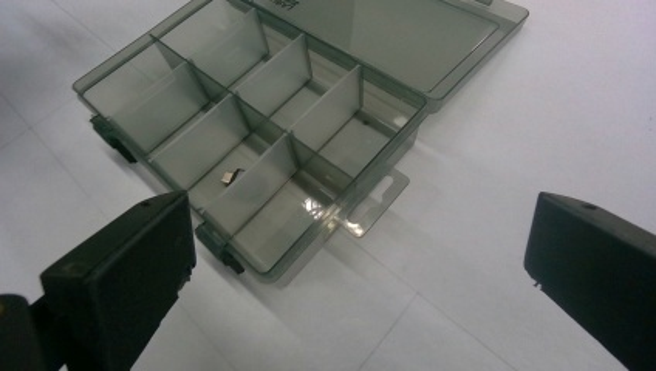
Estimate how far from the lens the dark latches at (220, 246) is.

16.7 cm

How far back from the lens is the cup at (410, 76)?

No cup in view, so I can't say.

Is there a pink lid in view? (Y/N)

N

